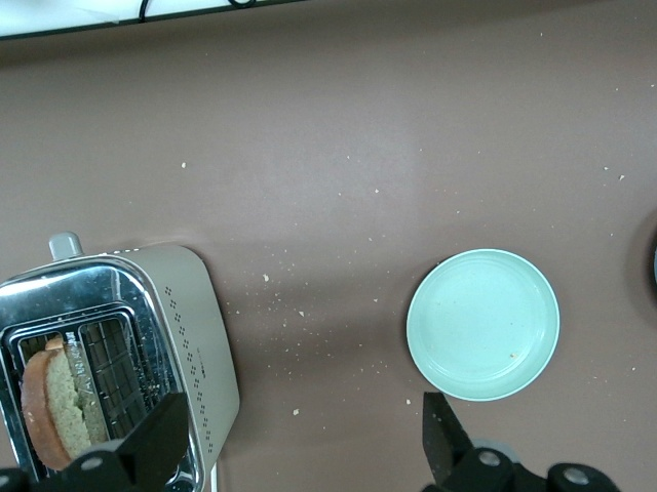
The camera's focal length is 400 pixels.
the bread slice at (49, 405) depth estimate	303 mm
distance camera to the surface at (267, 322)	523 mm
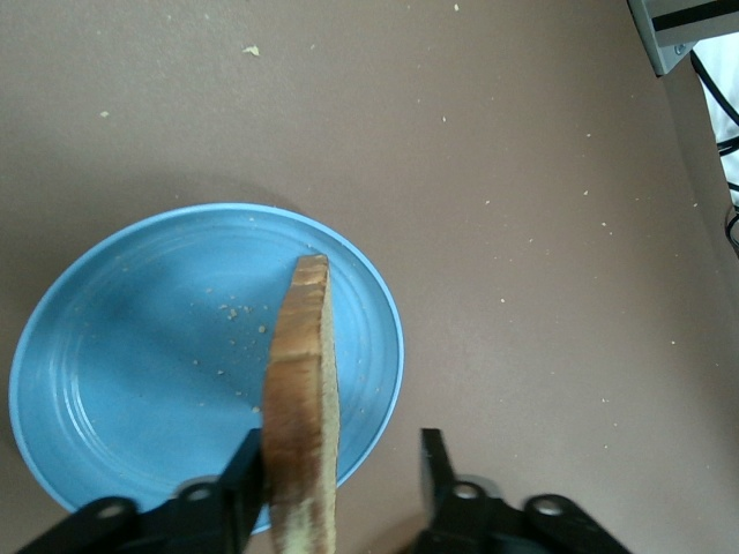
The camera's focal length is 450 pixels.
the blue plate at (139, 369) depth estimate	235 mm
distance camera to the slice at (300, 392)	136 mm
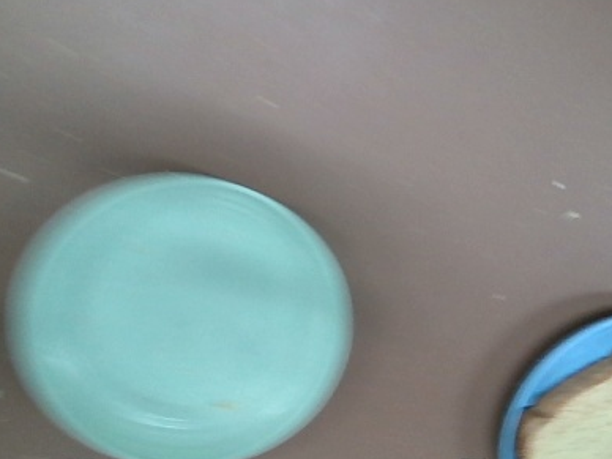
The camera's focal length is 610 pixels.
the slice at (608, 420) depth estimate	447 mm
distance camera to the surface at (10, 156)	363 mm
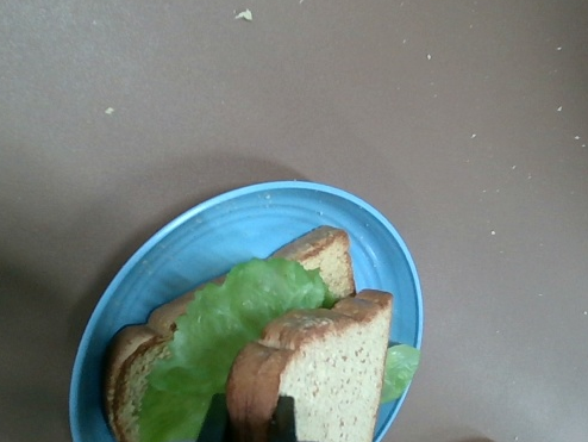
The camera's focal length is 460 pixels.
the surface at (132, 58) depth estimate	197 mm
distance camera to the bottom slice at (136, 367)	194 mm
